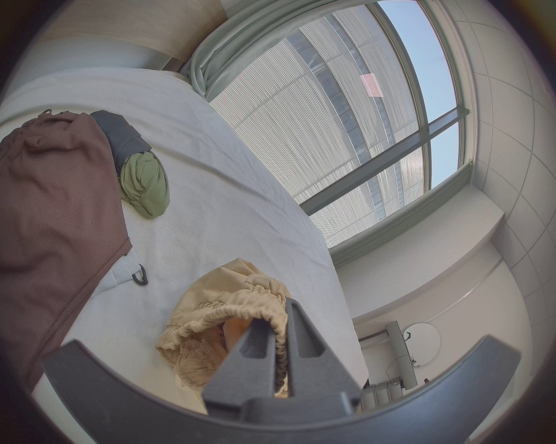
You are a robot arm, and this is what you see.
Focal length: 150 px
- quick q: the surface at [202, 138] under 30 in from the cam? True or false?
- True
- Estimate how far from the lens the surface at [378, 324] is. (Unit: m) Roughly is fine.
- 1.69 m
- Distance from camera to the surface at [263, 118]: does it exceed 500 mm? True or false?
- True
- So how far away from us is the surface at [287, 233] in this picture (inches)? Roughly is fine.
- 29 in
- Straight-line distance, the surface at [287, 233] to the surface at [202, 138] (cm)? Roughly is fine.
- 57 cm
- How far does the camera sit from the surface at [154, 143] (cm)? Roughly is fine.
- 28 cm
